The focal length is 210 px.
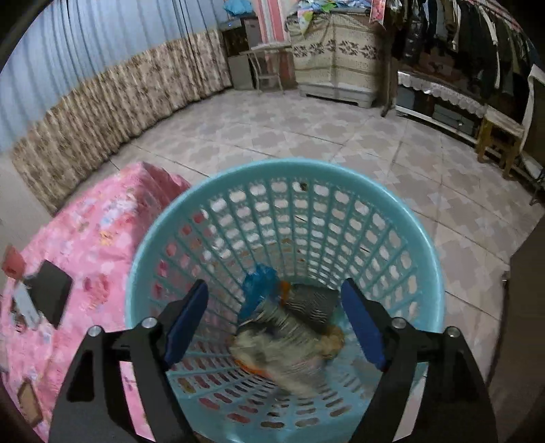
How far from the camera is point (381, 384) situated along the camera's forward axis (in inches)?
1.67

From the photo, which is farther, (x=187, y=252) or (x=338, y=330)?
(x=338, y=330)

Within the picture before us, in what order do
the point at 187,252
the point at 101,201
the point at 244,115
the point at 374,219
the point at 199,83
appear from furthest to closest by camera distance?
the point at 199,83 > the point at 244,115 > the point at 101,201 > the point at 187,252 > the point at 374,219

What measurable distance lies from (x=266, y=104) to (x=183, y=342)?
205.0 centimetres

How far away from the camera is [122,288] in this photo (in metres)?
0.165

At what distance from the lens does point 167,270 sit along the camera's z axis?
18.1 centimetres

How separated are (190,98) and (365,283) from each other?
9.092ft

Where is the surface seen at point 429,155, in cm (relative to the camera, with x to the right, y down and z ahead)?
(96.3, -42.2, 98.7)

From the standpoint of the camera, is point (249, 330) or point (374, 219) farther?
point (249, 330)

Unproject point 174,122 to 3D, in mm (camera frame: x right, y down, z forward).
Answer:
(-1067, -1092, 1896)

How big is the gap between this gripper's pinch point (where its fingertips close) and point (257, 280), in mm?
186

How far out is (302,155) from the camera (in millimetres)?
1084

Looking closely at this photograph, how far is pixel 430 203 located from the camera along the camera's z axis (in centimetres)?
76.2

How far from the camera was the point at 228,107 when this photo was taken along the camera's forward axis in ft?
6.043

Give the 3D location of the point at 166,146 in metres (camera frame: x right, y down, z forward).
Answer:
(-0.889, -0.637, 1.493)

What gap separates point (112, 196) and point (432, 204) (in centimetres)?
111.0

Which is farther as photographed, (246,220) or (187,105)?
(187,105)

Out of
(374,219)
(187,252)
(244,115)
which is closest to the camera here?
(374,219)

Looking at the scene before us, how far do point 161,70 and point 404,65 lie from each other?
2463 mm

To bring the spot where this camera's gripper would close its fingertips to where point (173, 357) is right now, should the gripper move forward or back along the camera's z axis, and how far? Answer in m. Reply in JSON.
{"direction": "back", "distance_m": 0.070}

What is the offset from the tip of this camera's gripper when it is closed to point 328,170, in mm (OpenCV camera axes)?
(52, -88, 64)

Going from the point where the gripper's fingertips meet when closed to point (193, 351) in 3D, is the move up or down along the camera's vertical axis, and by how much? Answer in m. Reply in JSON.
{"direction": "down", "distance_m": 0.092}

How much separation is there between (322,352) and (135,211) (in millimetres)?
335

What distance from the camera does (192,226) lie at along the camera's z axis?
20.6 cm

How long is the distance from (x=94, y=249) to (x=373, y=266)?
34.6 cm

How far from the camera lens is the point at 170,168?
1223 mm

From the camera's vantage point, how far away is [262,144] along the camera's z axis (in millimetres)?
1223
